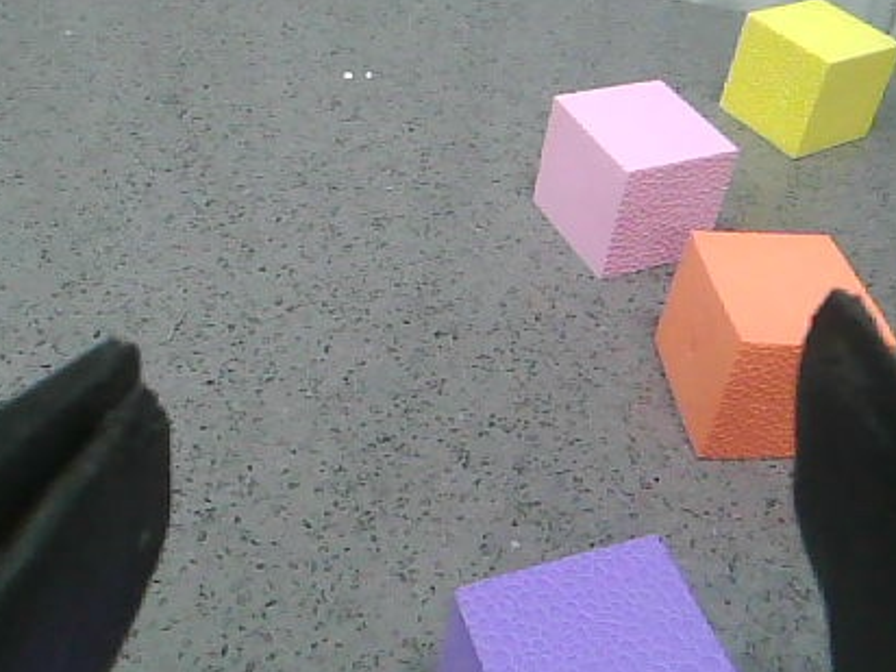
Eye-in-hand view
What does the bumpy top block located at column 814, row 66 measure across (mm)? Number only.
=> 82
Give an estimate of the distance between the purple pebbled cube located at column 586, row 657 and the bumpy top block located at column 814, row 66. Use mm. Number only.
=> 365
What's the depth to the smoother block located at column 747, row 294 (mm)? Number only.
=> 377
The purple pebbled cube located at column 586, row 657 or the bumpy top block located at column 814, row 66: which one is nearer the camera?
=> purple pebbled cube
